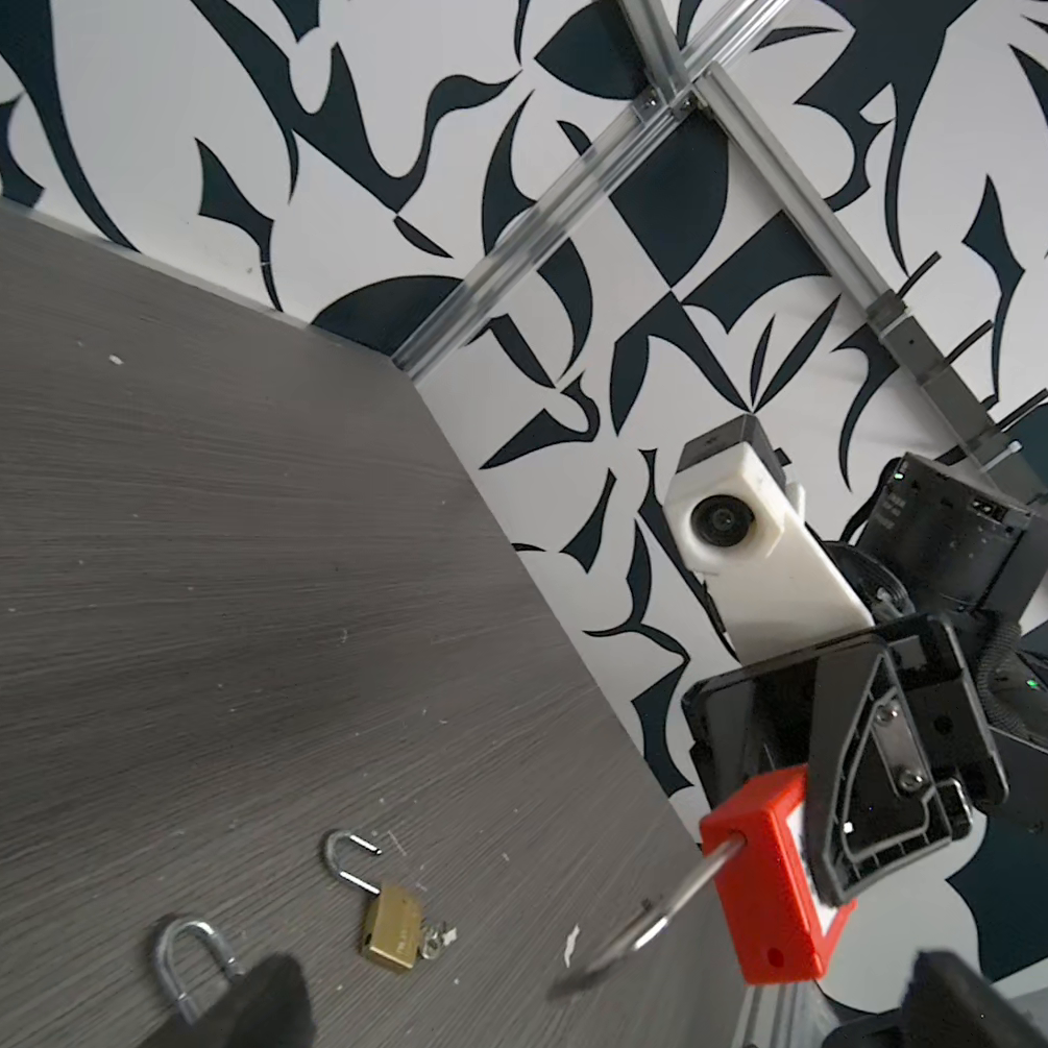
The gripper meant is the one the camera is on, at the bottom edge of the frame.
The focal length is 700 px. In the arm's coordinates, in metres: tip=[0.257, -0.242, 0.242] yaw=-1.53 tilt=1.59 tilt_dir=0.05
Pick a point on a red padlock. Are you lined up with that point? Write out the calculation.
Red padlock: at (773, 890)
Going straight down, the gripper lands: below the picture
Offset right in the picture ≈ 0.059 m
Offset up in the picture ≈ 0.057 m
Picture right, in the arm's axes = (cos(yaw), sin(yaw)) = (cos(-1.53), sin(-1.53)) = (0.041, -0.999)
Picture up, in the arm's axes = (-sin(yaw), cos(yaw)) = (0.999, 0.041)
Move = offset right * picture right + offset up * picture up = 0.059 * (0.041, -0.999) + 0.057 * (0.999, 0.041) = (0.059, -0.057) m
Target = tip + move = (0.257, -0.242) + (0.059, -0.057) = (0.316, -0.299) m
Distance to move = sqrt(0.059^2 + (-0.057)^2) = 0.082 m
Lined up (within 0.02 m)? 0.082 >= 0.02, so no
